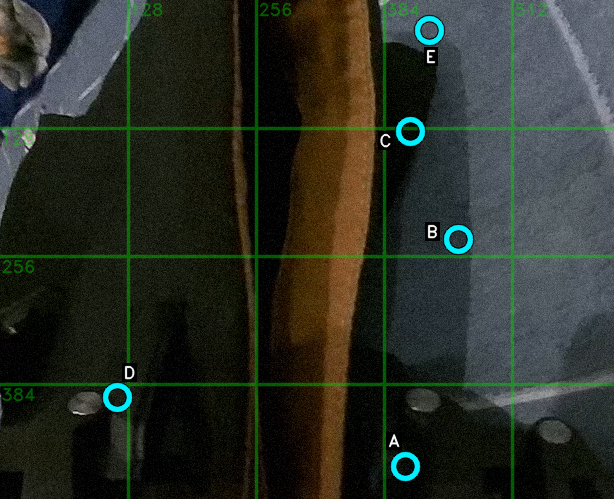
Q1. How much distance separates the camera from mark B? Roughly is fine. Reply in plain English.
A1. I'd estimate 109 mm.

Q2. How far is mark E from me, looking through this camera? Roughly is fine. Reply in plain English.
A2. Depth: 121 mm.

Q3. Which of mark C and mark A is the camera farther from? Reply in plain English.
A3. Mark C is further away.

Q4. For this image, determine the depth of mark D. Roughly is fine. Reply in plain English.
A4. Somewhere near 77 mm.

